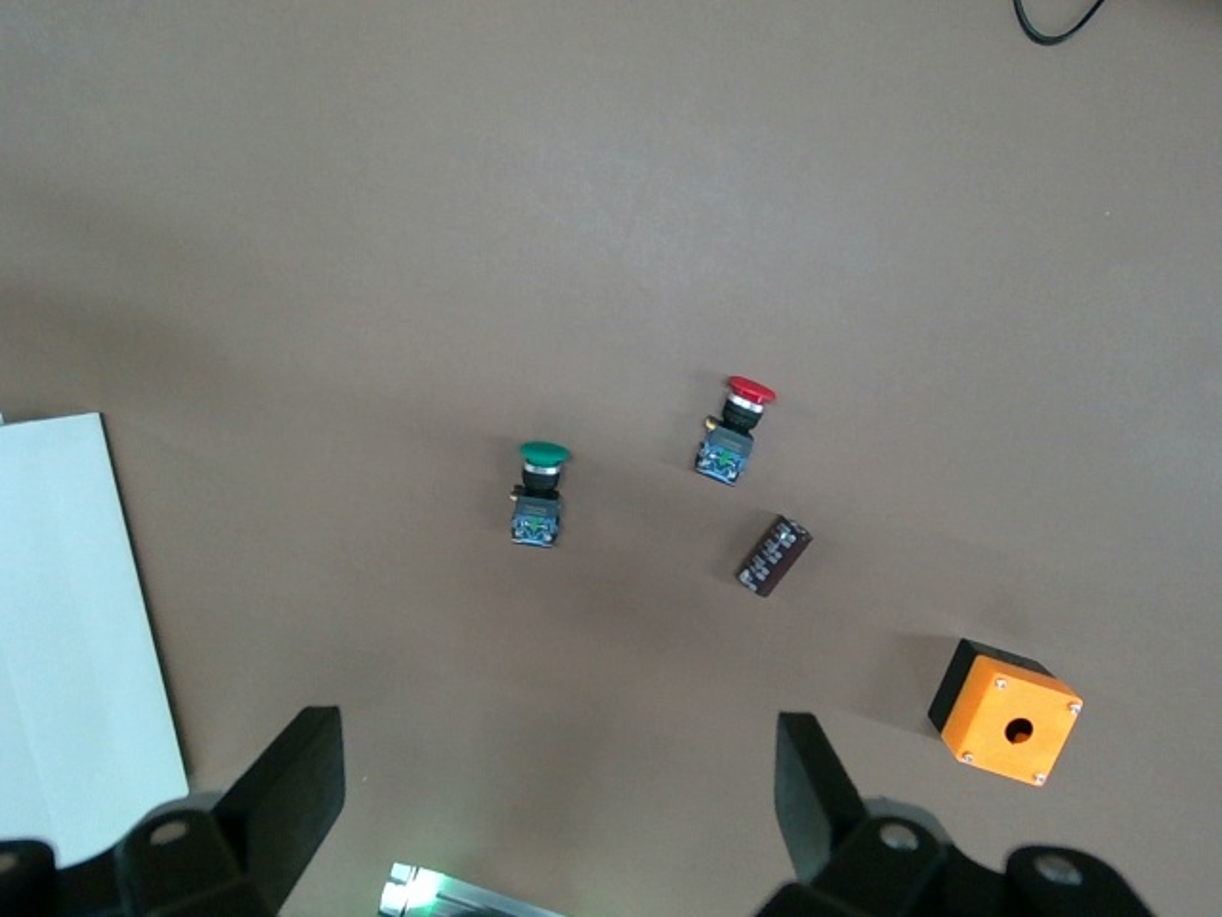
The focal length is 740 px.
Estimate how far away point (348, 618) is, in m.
0.638
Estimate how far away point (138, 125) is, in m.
0.566
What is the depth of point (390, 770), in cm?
66.6
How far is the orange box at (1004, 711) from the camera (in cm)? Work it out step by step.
Physical size: about 9.5 cm
Opposite edges: (979, 767), (1028, 659)
Apparent size = sqrt((1028 - 979)^2 + (767 - 659)^2) = 119 px
Distance from the camera = focal length * physical size / apparent size = 740 * 9.5 / 119 = 59.1 cm
